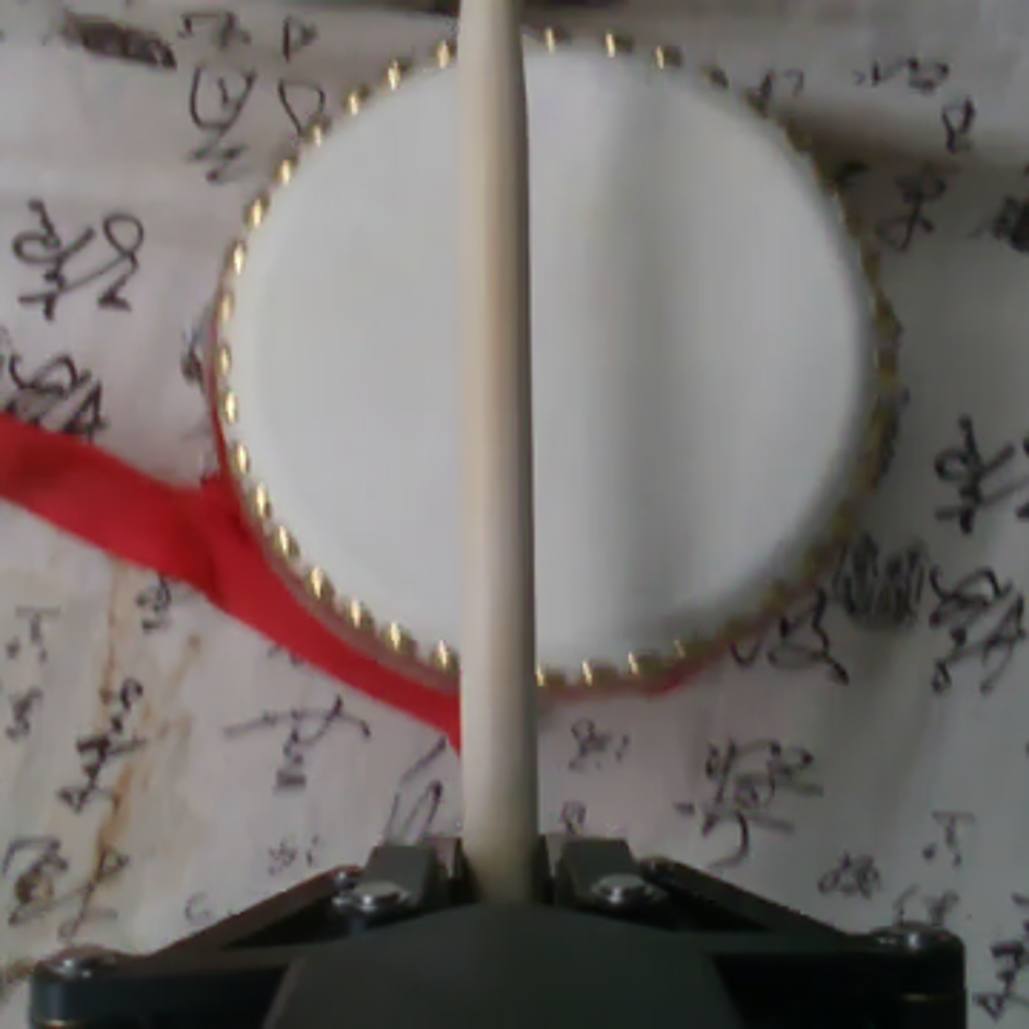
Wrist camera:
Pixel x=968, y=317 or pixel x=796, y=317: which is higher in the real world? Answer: pixel x=796, y=317
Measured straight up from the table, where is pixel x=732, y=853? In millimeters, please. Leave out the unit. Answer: 0
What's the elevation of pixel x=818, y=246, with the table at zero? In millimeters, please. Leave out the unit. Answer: 113
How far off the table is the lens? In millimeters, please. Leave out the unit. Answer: 411
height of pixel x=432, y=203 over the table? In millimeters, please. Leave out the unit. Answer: 114
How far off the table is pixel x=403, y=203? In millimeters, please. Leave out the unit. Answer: 113
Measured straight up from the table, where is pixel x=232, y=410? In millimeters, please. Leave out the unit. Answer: 106
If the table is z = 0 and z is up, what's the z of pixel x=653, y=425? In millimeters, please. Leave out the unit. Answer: 114
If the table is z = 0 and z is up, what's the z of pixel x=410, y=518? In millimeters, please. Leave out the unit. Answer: 114
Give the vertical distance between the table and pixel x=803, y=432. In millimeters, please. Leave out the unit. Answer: 113
